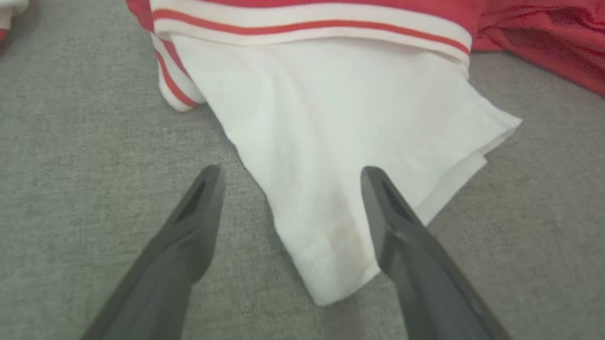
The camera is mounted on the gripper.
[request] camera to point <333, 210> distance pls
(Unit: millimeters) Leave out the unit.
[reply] 117
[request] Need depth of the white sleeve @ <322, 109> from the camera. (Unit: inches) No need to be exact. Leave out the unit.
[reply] 6
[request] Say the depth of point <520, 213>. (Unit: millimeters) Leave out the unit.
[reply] 145
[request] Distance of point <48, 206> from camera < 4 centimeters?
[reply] no
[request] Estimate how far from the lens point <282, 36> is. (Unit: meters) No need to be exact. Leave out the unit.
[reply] 0.15
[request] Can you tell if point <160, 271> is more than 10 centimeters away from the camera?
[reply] no
